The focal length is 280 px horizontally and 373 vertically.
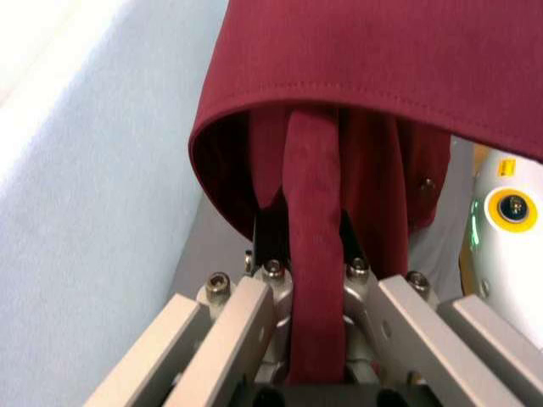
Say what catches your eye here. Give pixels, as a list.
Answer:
- maroon garment [357,76]

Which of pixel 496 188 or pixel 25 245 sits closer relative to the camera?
pixel 25 245

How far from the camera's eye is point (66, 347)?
0.473 metres

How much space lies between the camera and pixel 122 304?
559mm

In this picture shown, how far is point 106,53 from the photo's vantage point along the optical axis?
0.528 metres

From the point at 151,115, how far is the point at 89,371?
15.75 inches

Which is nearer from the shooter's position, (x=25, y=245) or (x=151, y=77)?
(x=25, y=245)

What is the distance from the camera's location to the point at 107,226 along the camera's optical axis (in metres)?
0.529

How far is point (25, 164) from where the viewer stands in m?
0.429

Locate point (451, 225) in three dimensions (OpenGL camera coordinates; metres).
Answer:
(0.316, -0.025, -0.471)

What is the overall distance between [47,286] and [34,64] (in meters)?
0.297

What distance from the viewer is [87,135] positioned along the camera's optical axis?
0.499 meters

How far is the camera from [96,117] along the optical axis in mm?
510

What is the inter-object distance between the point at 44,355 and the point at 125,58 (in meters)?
0.432

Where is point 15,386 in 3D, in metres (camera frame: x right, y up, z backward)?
(-0.388, -0.206, -0.420)

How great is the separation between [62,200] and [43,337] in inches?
6.71

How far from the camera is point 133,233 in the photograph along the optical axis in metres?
0.576
